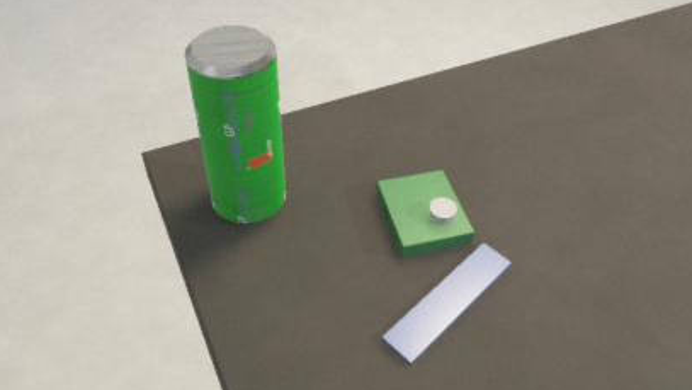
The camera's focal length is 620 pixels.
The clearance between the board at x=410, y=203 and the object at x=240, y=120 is 7 centimetres.
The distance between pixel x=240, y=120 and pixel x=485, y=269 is 19 centimetres.
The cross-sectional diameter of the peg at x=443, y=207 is 2 centimetres.
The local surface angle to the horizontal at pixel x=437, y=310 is 0°.
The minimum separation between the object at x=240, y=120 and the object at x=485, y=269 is 12 centimetres.
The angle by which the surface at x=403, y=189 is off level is 0°.
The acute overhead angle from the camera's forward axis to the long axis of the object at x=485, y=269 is 45°.
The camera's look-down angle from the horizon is 47°.
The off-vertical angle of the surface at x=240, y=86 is 0°.
